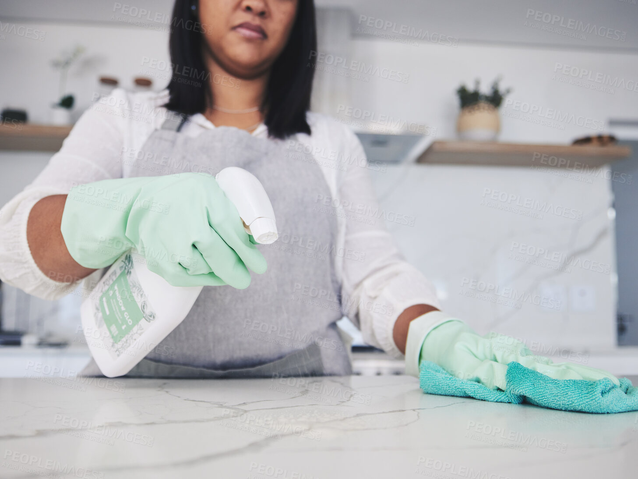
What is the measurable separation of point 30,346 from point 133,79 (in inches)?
37.9

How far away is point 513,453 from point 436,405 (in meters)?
0.18

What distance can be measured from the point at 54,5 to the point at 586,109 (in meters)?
2.13

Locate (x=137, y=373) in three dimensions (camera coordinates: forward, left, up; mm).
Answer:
(749, 254, -187)

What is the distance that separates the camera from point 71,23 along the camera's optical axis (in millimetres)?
2062

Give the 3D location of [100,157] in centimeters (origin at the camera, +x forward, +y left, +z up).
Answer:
(84, 34, 13)

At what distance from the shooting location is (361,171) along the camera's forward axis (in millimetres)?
1007

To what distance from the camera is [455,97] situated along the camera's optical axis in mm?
2156

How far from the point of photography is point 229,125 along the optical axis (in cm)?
99

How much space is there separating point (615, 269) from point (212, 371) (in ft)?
8.05

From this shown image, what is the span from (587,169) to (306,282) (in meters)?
1.75

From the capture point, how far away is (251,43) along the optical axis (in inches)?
35.6

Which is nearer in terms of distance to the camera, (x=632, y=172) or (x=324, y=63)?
(x=324, y=63)

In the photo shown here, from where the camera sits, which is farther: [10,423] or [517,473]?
[10,423]

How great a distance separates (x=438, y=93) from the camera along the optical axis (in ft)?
7.08

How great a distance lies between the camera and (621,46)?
7.22 feet

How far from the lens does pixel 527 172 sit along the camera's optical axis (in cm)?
215

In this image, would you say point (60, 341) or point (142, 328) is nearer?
point (142, 328)

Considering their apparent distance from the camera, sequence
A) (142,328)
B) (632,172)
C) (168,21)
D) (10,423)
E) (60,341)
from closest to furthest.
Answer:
(10,423), (142,328), (60,341), (168,21), (632,172)

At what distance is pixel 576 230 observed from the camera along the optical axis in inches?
84.4

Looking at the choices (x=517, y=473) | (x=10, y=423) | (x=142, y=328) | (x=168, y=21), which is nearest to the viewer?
(x=517, y=473)

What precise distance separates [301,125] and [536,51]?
5.48 feet

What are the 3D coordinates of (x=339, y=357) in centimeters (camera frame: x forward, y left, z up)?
(83, -3, -19)
